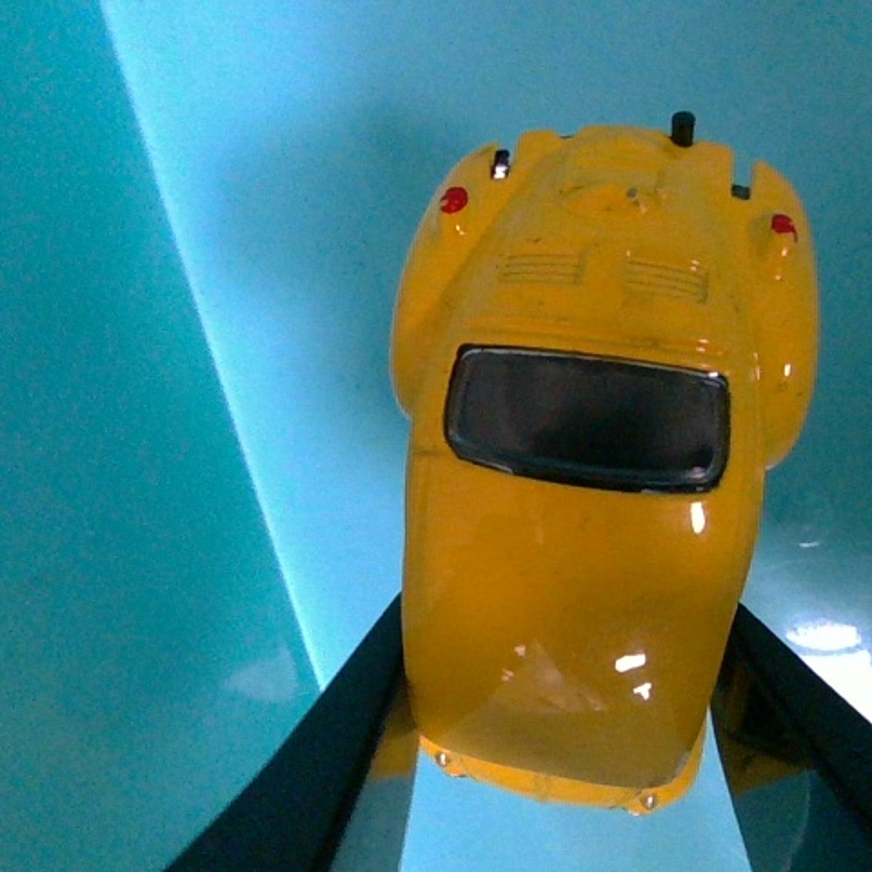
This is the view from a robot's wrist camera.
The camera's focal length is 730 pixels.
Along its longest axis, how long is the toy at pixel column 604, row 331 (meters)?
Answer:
Around 0.077 m long.
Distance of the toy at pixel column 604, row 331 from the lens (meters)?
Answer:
Its depth is about 0.069 m.
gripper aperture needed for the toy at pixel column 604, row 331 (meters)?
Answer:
About 0.035 m across.
